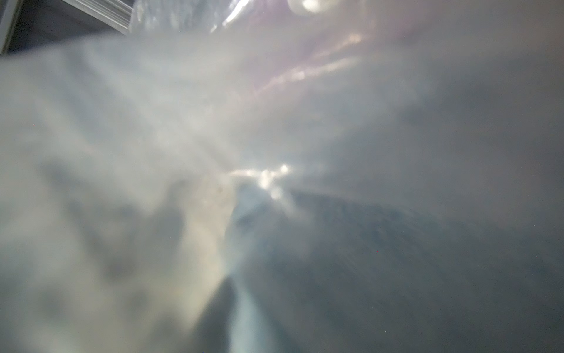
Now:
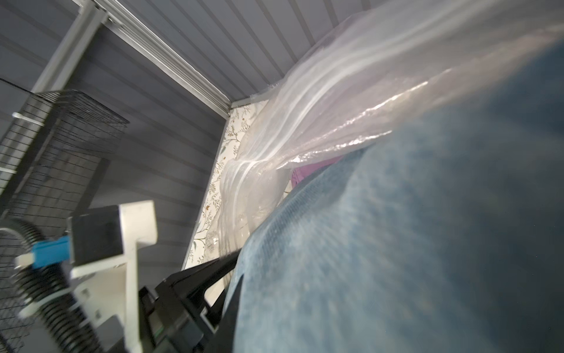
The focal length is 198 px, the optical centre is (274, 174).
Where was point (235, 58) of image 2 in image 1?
out of view
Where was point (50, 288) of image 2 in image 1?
out of view
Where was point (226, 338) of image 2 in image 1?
moved
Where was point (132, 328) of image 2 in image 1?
out of view
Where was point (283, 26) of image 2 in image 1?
out of view
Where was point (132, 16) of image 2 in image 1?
out of view
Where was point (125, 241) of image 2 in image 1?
out of view
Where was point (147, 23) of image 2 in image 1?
out of view
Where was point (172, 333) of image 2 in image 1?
out of view
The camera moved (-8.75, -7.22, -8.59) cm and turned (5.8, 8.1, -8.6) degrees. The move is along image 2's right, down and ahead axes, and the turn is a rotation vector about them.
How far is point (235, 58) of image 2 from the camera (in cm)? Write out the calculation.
In image 1: out of view, so can't triangulate
Depth by eye ≈ 52.9 cm
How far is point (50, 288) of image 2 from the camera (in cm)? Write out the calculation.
In image 1: out of view, so can't triangulate
Depth by eye ≈ 10.8 cm
